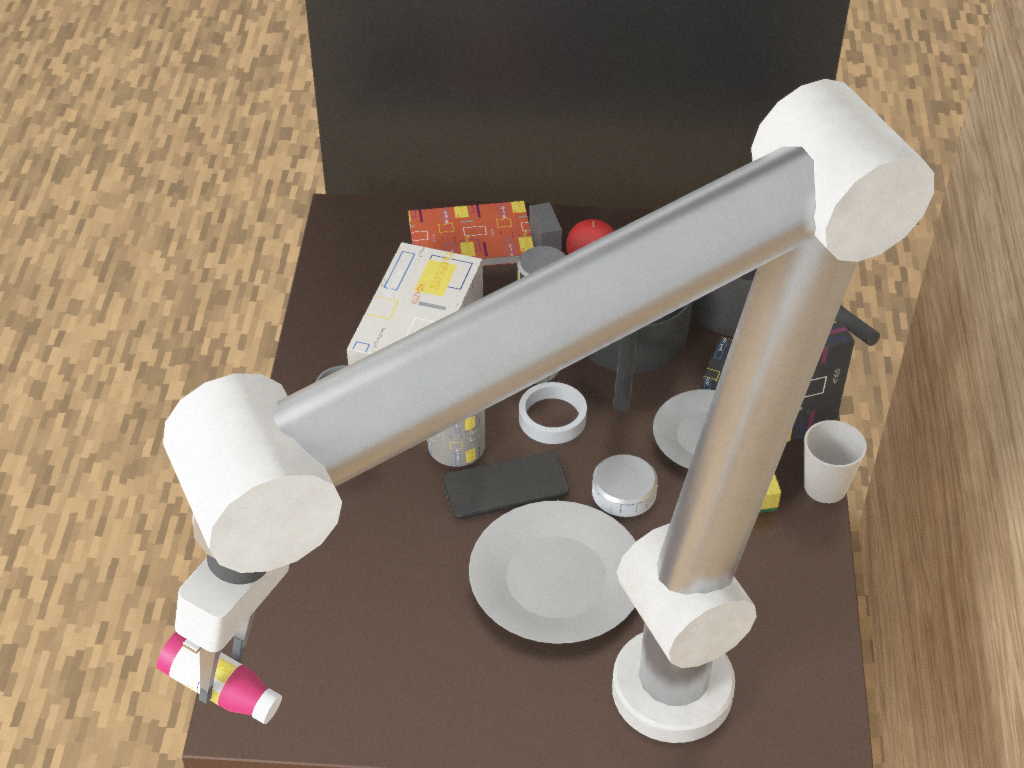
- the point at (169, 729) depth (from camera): 9.1 ft
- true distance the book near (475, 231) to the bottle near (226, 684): 3.7 ft
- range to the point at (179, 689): 9.2 ft
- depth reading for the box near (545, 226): 7.9 ft
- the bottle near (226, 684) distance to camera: 4.9 ft
